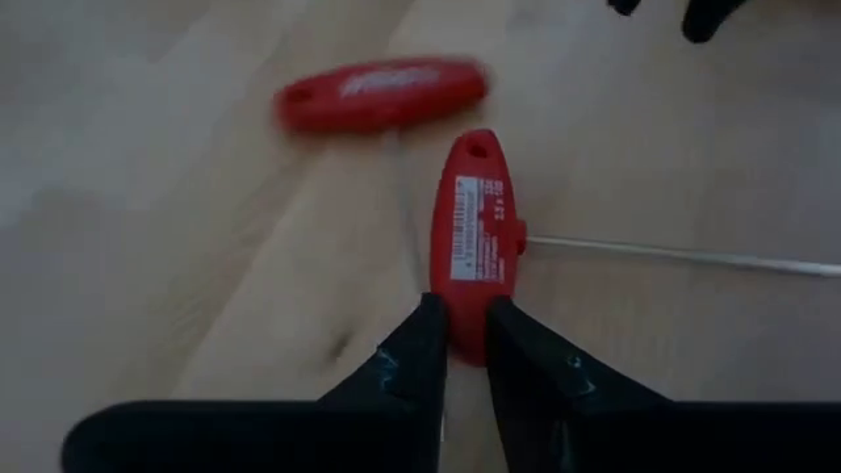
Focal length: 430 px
<question>how far between the red handle at (398, 92) and the thin metal shaft at (745, 262)
Report lengths in centimetres.</question>
<answer>12.9 centimetres</answer>
<question>What's the real length of the red handle at (398, 92), longest dimension? Report lengths in centimetres.</question>
<answer>7.9 centimetres</answer>
